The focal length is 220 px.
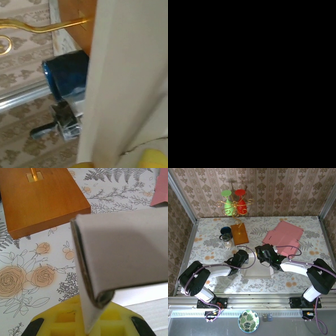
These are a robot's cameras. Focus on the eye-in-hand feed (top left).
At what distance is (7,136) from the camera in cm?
72.7

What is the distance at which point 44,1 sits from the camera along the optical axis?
0.562 m

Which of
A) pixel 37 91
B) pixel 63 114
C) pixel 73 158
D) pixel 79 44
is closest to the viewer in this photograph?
pixel 63 114

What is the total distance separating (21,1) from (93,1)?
30.0cm

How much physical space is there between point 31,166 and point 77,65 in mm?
436

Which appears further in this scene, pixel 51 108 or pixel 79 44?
pixel 79 44

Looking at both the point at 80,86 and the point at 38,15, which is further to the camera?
the point at 38,15

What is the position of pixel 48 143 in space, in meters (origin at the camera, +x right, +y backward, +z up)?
(-0.111, -0.718, -0.189)

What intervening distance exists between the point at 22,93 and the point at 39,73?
90 millimetres

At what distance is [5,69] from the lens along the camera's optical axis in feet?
2.257

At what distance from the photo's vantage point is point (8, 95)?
771 millimetres

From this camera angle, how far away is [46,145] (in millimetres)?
714

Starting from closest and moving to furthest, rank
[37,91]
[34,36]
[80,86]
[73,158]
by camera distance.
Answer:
1. [80,86]
2. [34,36]
3. [73,158]
4. [37,91]

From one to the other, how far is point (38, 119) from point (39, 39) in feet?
0.886

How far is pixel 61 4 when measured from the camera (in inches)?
16.23

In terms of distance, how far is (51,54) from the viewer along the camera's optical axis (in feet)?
2.369

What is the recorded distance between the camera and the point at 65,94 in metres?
0.360

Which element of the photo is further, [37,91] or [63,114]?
[37,91]

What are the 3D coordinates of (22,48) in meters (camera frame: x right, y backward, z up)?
(-0.171, -0.651, 0.100)

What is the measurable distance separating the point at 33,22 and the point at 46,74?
0.231 metres

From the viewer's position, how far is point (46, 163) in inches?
26.90

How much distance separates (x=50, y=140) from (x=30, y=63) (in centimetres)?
25.1

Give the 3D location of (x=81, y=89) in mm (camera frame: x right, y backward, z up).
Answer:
(-3, -372, -9)
